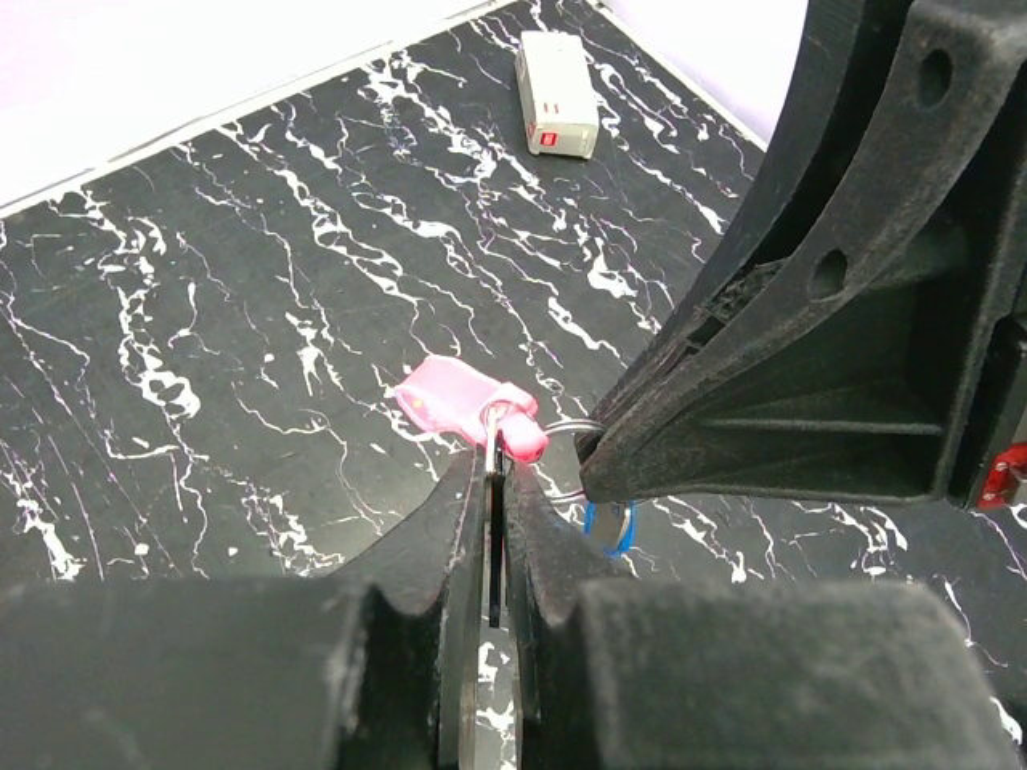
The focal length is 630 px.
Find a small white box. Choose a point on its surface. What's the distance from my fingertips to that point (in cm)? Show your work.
Where the fingertips would meet: pixel (494, 469), depth ≈ 14.9 cm
Small white box: pixel (554, 84), depth ≈ 52.4 cm
Ahead = object depth - fingertip depth = 52.4 - 14.9 = 37.5 cm
Right of the fingertips ≈ 4.6 cm
Down from the fingertips ≈ -27.4 cm
Total distance = √(ahead² + right² + down²) = √(37.5² + 4.6² + (-27.4)²) = 46.7 cm
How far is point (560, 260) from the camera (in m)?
0.490
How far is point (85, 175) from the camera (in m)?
0.450
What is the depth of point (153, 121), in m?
0.474
